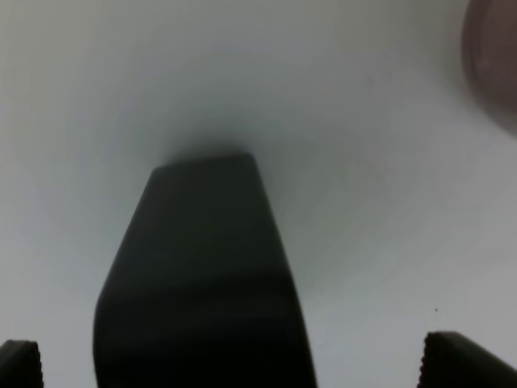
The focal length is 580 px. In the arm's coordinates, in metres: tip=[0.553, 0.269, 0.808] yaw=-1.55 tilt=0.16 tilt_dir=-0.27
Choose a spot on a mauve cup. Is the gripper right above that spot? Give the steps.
Mauve cup: at (490, 24)
Going straight down, the gripper lands at: (233, 353)
Error right in the picture: about 0.071 m
Error up in the picture: about 0.069 m
Picture right, in the arm's axes = (cos(yaw), sin(yaw)) = (cos(-1.55), sin(-1.55)) = (0.021, -1.000)
Picture up, in the arm's axes = (-sin(yaw), cos(yaw)) = (1.000, 0.021)
Move = error right * picture right + error up * picture up = 0.071 * (0.021, -1.000) + 0.069 * (1.000, 0.021) = (0.070, -0.070) m
Target = tip + move = (0.553, 0.269) + (0.070, -0.070) = (0.623, 0.199) m
Distance to move = sqrt(0.070^2 + (-0.070)^2) = 0.099 m
Lined up (within 0.02 m)? 0.099 >= 0.02, so no
